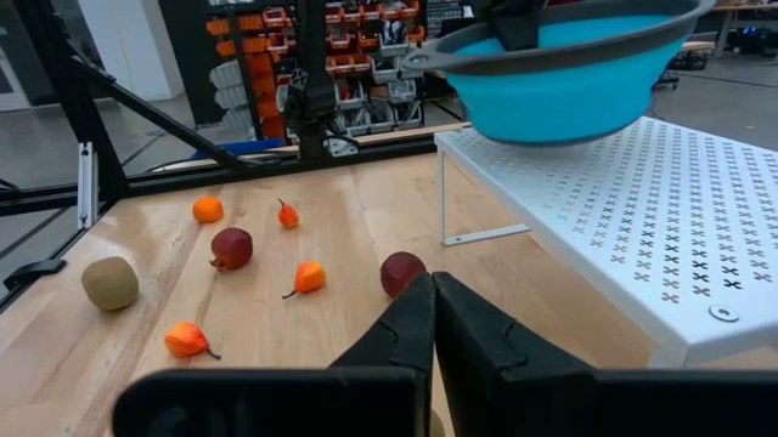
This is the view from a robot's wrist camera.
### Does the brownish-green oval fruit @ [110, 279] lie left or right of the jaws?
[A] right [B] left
[B]

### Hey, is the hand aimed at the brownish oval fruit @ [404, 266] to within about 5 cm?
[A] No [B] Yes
[A]

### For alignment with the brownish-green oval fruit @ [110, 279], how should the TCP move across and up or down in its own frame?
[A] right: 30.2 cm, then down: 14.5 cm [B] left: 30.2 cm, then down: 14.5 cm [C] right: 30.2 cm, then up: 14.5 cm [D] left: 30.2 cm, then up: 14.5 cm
[B]

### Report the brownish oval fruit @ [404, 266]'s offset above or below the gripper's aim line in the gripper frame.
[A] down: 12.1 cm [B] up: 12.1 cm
[A]

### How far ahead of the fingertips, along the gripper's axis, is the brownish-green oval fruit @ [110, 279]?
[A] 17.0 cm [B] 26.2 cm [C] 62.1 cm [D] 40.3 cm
[B]

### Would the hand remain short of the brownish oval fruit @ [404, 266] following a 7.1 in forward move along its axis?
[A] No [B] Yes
[B]

